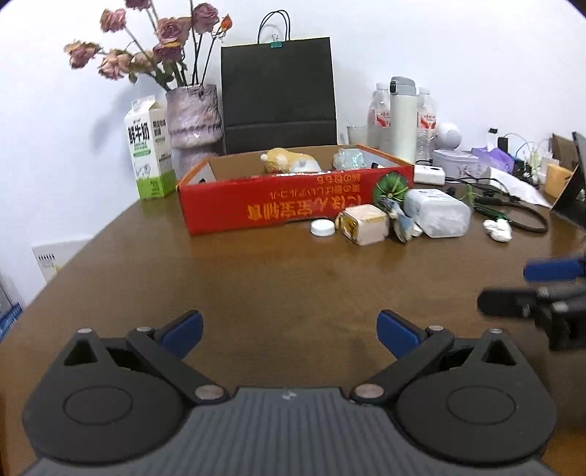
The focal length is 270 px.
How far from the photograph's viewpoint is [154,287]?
256 mm

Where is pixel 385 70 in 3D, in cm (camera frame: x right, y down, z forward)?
(25.3, -46.7, 58.8)

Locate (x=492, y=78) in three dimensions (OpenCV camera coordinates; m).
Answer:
(0.638, -0.528, 0.566)

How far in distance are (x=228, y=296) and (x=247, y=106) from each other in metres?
0.463

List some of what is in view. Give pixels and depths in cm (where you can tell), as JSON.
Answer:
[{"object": "red cardboard box", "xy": [293, 204], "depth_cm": 34.9}, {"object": "milk carton", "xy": [150, 157], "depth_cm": 50.7}, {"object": "white cap", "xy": [322, 228], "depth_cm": 32.7}, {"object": "clear plastic container", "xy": [437, 217]}, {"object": "brown table", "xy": [256, 285], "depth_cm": 25.0}, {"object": "yellow plush toy", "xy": [285, 160], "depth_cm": 48.2}]

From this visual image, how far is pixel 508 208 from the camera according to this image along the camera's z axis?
38.0 cm

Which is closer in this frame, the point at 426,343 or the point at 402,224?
the point at 426,343

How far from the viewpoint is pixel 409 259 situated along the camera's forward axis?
269 millimetres

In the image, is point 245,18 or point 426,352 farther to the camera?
point 245,18

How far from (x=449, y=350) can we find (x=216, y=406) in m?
0.076

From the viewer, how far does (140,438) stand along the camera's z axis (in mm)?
39

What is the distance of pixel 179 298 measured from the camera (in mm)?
238

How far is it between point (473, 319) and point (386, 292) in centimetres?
8.2

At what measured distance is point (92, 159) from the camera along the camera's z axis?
660mm

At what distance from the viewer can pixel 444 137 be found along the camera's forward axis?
24.27 inches

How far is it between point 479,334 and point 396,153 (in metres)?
0.499

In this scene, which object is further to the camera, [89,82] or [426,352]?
[89,82]

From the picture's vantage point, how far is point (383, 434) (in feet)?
0.145
